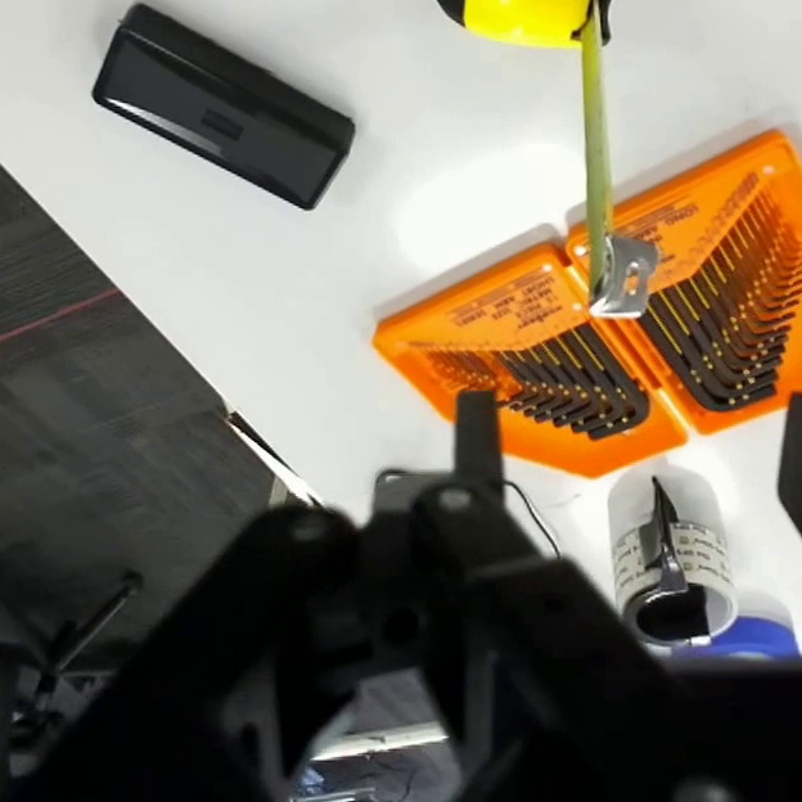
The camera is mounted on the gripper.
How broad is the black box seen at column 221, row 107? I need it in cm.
5.3
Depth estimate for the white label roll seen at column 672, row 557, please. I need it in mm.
619
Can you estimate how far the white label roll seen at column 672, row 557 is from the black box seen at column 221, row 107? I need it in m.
0.394
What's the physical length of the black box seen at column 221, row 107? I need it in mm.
121
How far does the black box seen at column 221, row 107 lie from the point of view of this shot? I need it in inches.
18.3
